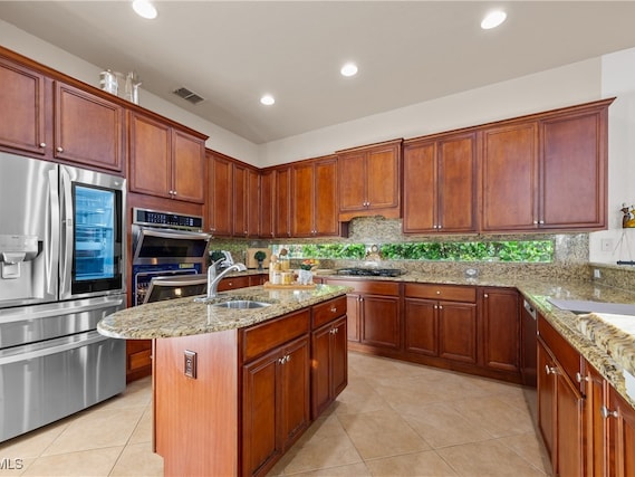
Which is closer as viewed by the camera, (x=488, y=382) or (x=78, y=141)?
(x=78, y=141)

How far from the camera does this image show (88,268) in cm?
223

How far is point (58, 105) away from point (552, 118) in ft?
14.1

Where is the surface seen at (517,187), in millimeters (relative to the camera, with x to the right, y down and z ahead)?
(2001, -519, 3092)

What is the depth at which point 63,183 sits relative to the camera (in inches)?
81.3

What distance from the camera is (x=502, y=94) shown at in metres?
3.44

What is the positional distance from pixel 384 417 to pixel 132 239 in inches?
102

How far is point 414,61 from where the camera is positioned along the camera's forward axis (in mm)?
2975

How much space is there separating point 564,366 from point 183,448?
1.85 m

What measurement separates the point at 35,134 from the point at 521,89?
4.54 m

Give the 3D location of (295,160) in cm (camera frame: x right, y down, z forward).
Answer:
(-39, -130, 488)

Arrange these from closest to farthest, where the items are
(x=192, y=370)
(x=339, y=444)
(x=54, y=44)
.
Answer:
(x=192, y=370) → (x=339, y=444) → (x=54, y=44)

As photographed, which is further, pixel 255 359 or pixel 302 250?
pixel 302 250

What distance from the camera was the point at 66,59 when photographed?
8.65 ft

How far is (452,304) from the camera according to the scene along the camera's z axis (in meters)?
3.13

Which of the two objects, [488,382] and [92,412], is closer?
[92,412]

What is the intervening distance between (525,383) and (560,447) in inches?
57.6

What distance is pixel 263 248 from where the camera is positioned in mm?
5127

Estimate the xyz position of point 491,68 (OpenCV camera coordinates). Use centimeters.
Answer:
(178, -175, 315)

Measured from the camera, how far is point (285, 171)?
4.60m

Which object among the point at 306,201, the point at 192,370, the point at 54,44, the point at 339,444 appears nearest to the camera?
the point at 192,370

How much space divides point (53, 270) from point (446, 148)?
383 centimetres

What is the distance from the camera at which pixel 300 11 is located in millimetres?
2257
